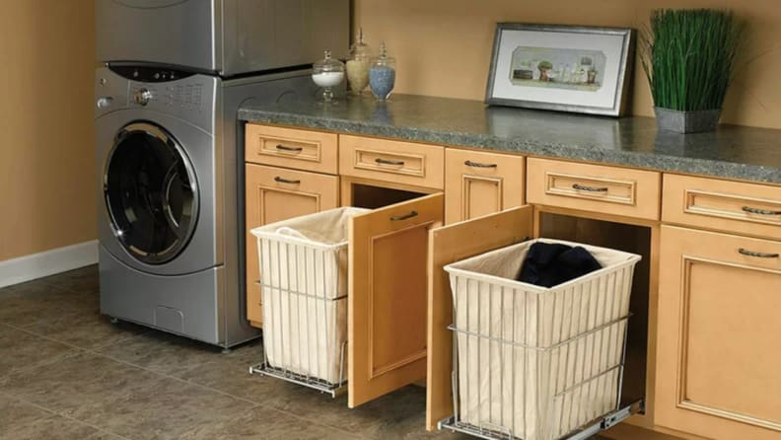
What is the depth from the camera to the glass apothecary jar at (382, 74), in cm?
408.6
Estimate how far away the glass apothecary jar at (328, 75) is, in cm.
406.2
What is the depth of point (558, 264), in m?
3.219
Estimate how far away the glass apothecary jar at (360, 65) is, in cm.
419.1
